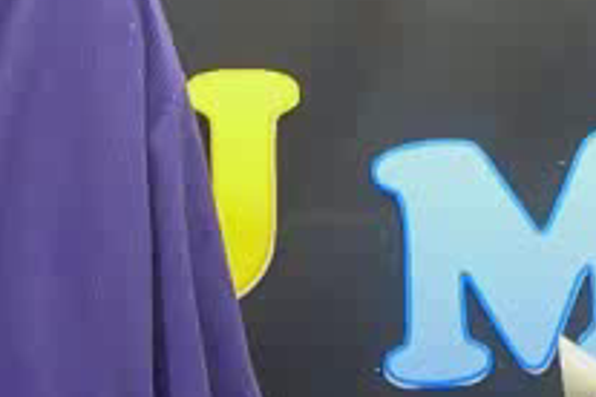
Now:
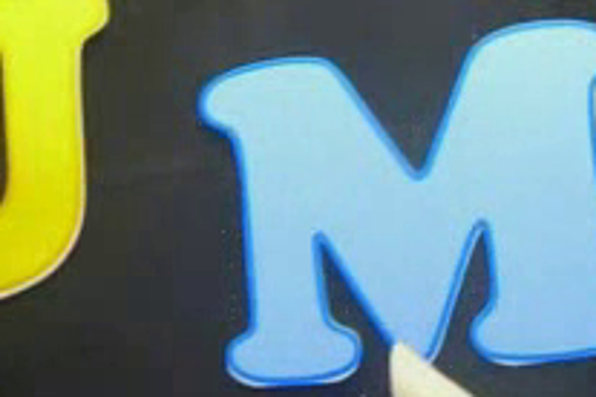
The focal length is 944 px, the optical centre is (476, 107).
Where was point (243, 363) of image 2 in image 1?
[397, 369]
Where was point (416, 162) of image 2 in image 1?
[539, 221]
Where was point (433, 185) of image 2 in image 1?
[551, 239]
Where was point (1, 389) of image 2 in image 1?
hidden
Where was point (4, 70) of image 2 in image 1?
[213, 134]
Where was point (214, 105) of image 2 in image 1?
[384, 171]
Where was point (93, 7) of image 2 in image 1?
[286, 89]
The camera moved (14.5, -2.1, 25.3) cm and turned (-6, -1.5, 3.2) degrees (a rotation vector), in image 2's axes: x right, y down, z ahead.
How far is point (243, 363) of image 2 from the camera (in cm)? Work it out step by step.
Match in image 1: (397, 369)
Lens distortion: too large to triangulate
Depth ≈ 69.4 cm
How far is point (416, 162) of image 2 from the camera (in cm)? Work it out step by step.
Match in image 1: (539, 221)
Lens distortion: too large to triangulate
Depth ≈ 73.8 cm
